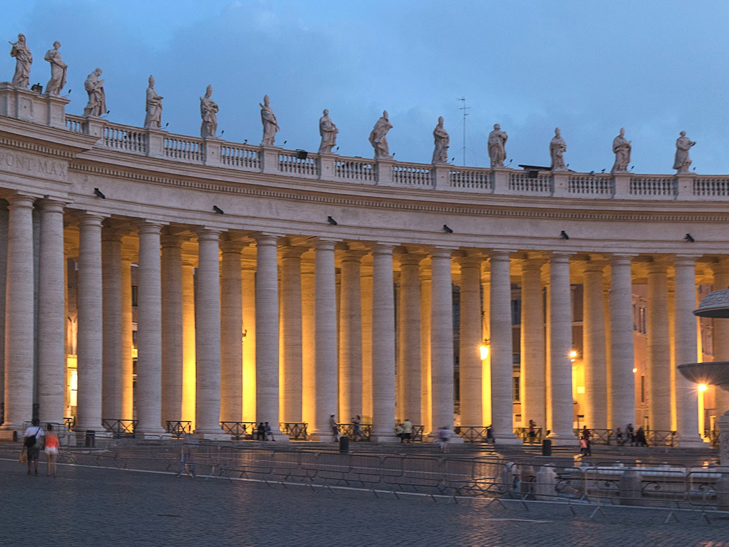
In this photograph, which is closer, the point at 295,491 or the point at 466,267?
the point at 295,491

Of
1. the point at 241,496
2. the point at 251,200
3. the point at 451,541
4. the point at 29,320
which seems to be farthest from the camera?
the point at 251,200

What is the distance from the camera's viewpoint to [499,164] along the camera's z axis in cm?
7570

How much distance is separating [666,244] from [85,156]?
36.8 metres

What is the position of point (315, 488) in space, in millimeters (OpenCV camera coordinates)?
(-1553, 6742, 37561)

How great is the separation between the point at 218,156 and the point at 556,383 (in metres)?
25.0

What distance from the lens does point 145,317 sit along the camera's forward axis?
6455 centimetres

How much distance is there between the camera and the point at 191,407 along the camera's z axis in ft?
250

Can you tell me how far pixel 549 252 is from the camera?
75.5 m

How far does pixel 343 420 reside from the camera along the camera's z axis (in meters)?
76.4

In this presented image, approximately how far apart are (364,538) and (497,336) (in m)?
50.4

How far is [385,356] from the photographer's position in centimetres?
7156

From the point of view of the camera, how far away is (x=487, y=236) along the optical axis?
7420cm

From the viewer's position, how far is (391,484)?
3859 centimetres

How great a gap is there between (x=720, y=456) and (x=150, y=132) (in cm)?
3765

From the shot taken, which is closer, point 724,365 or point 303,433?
point 724,365

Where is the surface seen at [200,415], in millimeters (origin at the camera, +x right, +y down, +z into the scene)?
(-9081, 7854, 66365)

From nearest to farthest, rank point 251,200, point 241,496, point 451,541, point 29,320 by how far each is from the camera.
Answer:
point 451,541, point 241,496, point 29,320, point 251,200

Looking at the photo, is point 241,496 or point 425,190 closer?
point 241,496

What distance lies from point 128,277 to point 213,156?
11029 millimetres

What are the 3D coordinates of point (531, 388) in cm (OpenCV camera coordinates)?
(1071, 738, 7657)

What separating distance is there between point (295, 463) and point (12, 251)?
23.4 metres

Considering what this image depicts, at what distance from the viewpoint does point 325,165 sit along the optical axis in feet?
233
